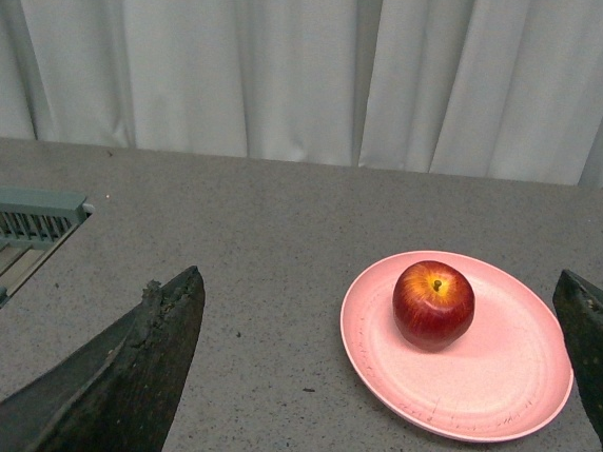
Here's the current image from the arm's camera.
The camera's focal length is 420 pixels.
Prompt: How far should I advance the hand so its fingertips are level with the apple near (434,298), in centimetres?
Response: 21.7 centimetres in the pointing direction.

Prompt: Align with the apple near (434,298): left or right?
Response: Right.

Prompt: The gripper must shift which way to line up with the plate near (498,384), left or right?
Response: I'm going with right.

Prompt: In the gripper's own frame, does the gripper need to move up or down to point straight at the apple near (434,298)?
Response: In the end effector's frame, pointing straight at the apple near (434,298) requires the gripper to move down.

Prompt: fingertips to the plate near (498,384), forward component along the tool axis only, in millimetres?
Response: Something like 178 millimetres.

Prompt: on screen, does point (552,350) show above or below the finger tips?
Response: In the photo, point (552,350) is below the finger tips.

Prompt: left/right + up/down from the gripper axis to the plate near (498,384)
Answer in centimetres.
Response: The gripper should go 14.2 centimetres to the right and 27.5 centimetres down.

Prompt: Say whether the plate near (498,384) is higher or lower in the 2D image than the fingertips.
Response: The plate near (498,384) is lower in the 2D image.

